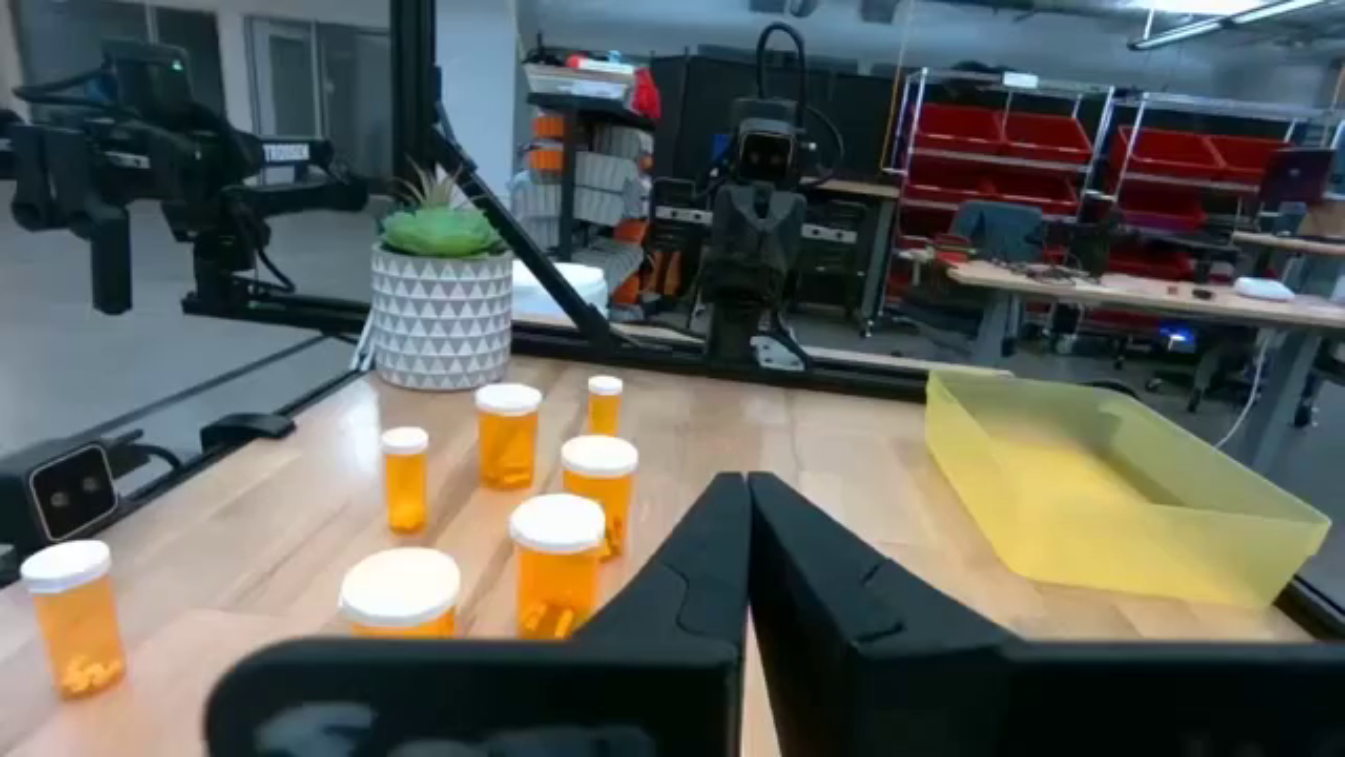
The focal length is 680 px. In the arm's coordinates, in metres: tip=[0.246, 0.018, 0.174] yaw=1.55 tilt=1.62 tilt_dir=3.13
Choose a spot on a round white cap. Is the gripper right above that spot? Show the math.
Round white cap: pixel (72, 564)
Spot straight below the gripper: below the picture
Error right in the picture ≈ -0.240 m
Error up in the picture ≈ 0.134 m
Picture right, in the arm's axes = (cos(yaw), sin(yaw)) = (cos(1.55), sin(1.55)) = (0.021, 1.000)
Picture up, in the arm's axes = (-sin(yaw), cos(yaw)) = (-1.000, 0.021)
Move = error right · picture right + error up · picture up = -0.240 · (0.021, 1.000) + 0.134 · (-1.000, 0.021) = (-0.139, -0.237) m
New position = tip + move = (0.246, 0.018) + (-0.139, -0.237) = (0.107, -0.219) m
Length of the move = √((-0.139)² + (-0.237)²) = 0.275 m
Lined up (within 0.02 m)? 0.275 ≥ 0.02, so no
